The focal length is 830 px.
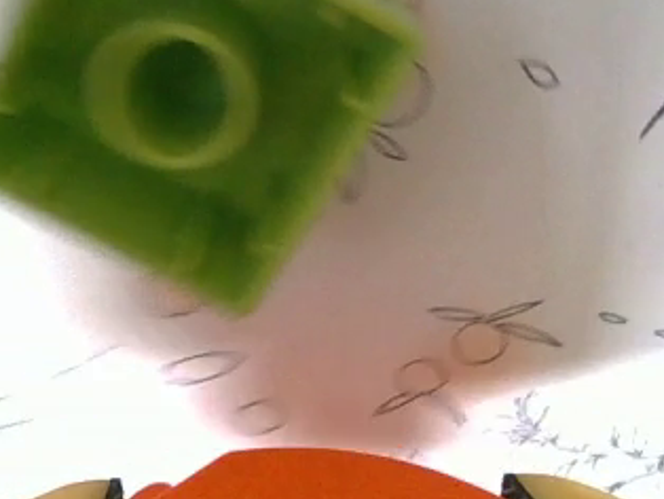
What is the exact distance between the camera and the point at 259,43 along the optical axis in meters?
0.070

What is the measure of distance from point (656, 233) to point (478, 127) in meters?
0.026

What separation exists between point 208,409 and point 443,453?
33 mm

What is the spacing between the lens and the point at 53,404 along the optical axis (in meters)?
0.113

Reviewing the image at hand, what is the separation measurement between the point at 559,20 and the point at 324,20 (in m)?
0.034

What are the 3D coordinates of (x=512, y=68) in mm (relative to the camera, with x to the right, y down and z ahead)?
(20, -20, 92)

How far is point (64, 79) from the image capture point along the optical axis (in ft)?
0.233

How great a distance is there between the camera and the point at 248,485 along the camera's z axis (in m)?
0.088

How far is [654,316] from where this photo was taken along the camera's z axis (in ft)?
0.350

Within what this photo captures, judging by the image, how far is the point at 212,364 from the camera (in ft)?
0.361

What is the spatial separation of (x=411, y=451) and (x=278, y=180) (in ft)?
0.187

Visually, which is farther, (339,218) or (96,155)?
(339,218)

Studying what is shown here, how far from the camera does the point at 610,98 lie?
9.3 cm

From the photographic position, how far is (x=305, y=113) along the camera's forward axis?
71 mm

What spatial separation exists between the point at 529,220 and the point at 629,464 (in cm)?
4.2

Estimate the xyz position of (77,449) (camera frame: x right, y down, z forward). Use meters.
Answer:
(-0.036, 0.028, 0.117)

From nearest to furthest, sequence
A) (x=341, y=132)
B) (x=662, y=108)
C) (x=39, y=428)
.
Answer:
(x=341, y=132) → (x=662, y=108) → (x=39, y=428)

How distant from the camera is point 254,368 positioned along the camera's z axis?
0.110m

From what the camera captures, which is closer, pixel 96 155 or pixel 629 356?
pixel 96 155

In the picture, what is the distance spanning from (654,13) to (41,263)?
0.078m

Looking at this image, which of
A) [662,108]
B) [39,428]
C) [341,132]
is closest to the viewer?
[341,132]

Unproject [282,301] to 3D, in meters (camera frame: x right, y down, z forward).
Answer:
(-0.006, 0.006, 0.105)

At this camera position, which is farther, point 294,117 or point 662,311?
point 662,311
